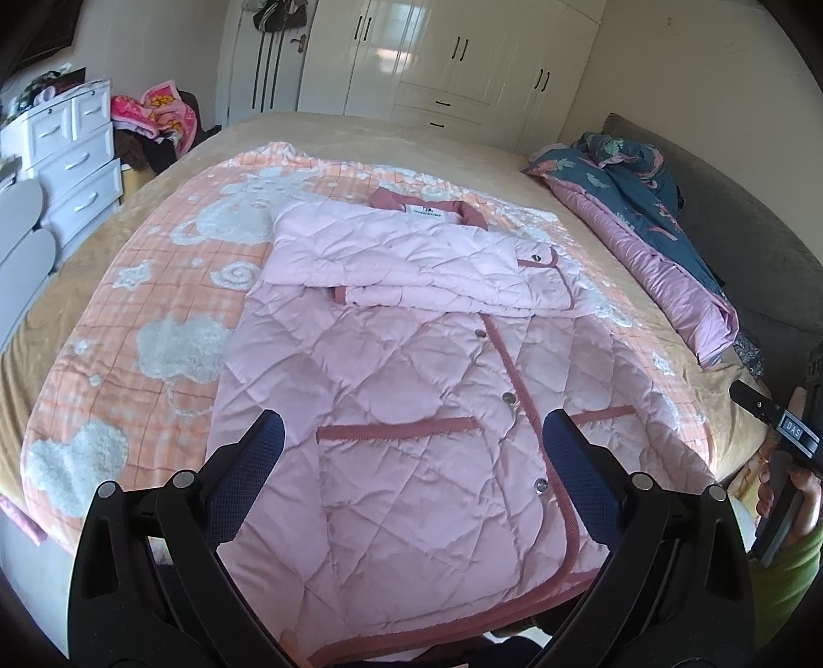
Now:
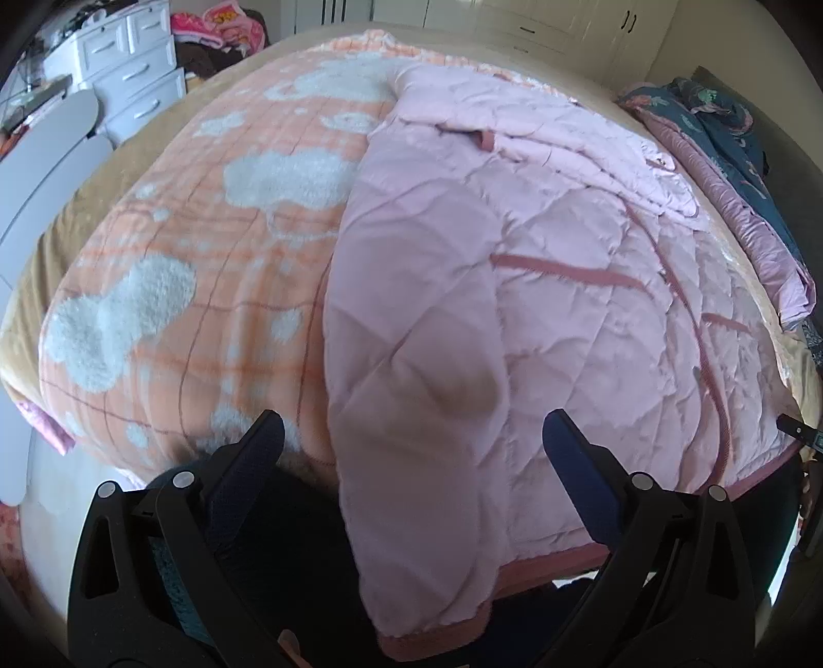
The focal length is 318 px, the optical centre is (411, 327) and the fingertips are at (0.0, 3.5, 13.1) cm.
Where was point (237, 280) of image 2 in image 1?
[153, 448]
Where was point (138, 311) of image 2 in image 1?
[93, 466]
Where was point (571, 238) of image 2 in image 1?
[395, 397]
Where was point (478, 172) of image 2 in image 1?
[324, 338]
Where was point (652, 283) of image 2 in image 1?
[487, 414]
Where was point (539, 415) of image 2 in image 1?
[352, 547]
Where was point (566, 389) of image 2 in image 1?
[372, 529]
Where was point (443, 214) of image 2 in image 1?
[280, 400]
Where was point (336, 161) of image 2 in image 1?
[219, 328]
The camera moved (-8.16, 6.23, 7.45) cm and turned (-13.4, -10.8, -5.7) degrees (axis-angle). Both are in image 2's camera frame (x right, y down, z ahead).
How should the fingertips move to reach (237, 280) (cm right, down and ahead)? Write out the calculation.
In image 1: (153, 448)
Lens distortion: too large to triangulate
Depth ≈ 17.4 cm
Right of the camera ≈ -10.8 cm
Down from the camera ≈ -2.9 cm
Offset = (right, down, depth) − fingertips = (-10.8, -2.9, 17.4) − (0.0, 3.5, 13.1) = (-10.8, -6.4, 4.3) cm
Between the fingers? no
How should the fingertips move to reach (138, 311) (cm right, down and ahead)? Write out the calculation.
In image 1: (93, 466)
Lens distortion: too large to triangulate
Depth ≈ 14.5 cm
Right of the camera ≈ -17.3 cm
Down from the camera ≈ -1.0 cm
Offset = (right, down, depth) − fingertips = (-17.3, -1.0, 14.5) − (0.0, 3.5, 13.1) = (-17.3, -4.5, 1.4) cm
Between the fingers? no
